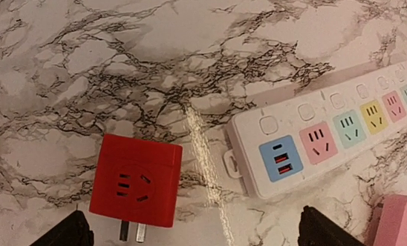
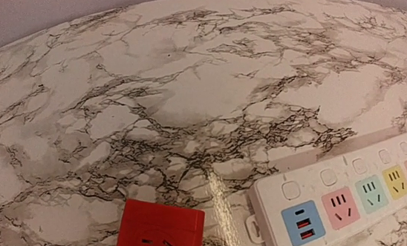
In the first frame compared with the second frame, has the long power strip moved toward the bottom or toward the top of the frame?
toward the top
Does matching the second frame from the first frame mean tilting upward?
yes
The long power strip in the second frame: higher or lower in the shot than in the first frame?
lower
